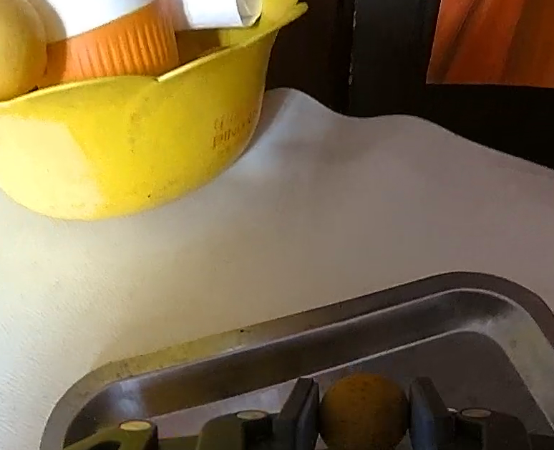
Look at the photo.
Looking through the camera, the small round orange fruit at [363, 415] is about 13.2 cm away.
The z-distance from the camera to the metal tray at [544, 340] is 18.1 cm.
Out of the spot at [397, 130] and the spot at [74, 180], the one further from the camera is the spot at [397, 130].
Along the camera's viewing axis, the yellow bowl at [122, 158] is 23.3 cm out.
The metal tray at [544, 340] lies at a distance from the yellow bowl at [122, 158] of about 19.5 cm.
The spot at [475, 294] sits 20.4 cm from the camera.
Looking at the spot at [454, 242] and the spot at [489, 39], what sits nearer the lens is the spot at [454, 242].
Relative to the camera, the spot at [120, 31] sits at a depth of 23.4 cm.
